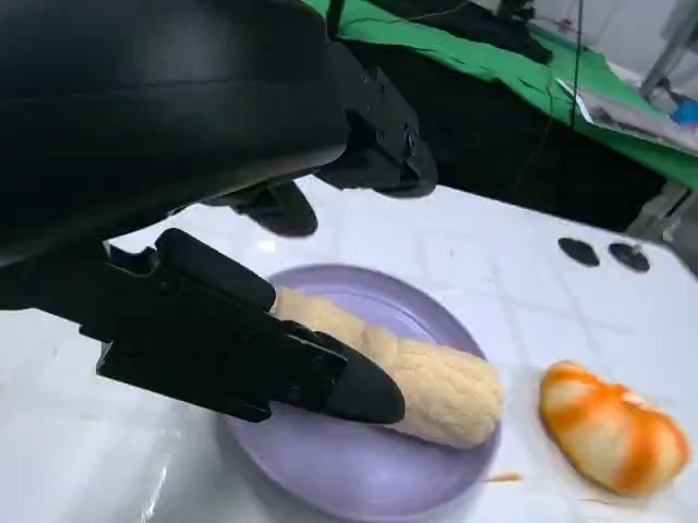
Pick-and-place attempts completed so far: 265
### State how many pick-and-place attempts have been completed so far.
So far, 265 pick-and-place attempts have been completed.

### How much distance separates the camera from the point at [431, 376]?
256 millimeters

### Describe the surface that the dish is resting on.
A white, glossy tabletop

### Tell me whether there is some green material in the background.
Yes, there is.

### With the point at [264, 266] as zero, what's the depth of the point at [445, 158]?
420 millimeters

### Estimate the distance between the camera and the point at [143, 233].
367 millimeters

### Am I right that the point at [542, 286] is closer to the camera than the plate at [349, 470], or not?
No

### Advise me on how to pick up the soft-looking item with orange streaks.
Grip it gently around its sides so that it isn't squashed or torn.

